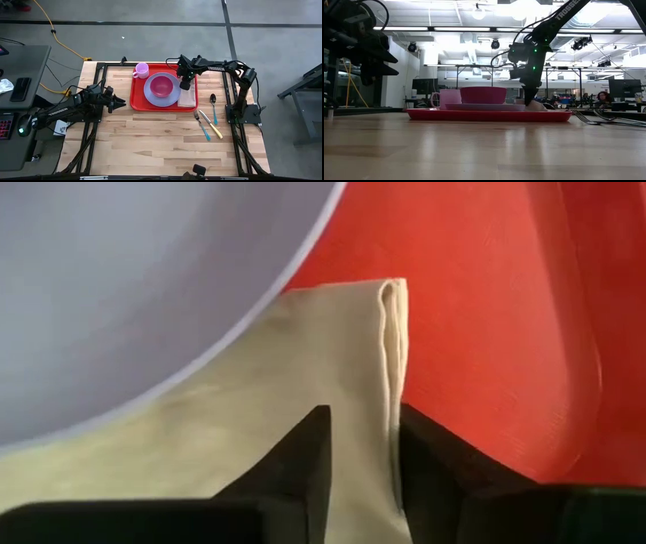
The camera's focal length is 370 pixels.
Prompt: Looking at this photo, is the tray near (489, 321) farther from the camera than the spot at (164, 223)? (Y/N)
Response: Y.

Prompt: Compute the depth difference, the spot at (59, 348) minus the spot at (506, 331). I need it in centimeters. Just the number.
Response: -2.3

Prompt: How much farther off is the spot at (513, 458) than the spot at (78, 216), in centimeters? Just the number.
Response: 3.4

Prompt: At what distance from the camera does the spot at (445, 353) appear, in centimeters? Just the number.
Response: 14.6

